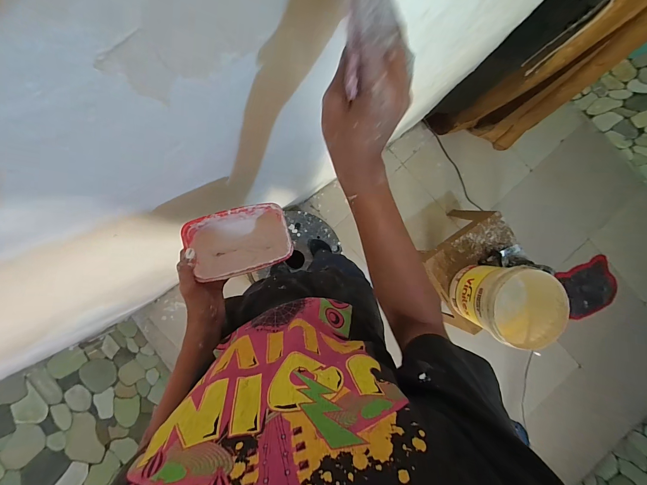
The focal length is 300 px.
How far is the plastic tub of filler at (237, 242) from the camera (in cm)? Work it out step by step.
Endpoints: (183, 248), (285, 219)
Physical size: about 17.8 cm
Size in pixels = sqrt((285 - 183)^2 + (248 - 219)^2) = 106 px
Depth = focal length * physical size / size in pixels = 300 * 17.8 / 106 = 50.4 cm
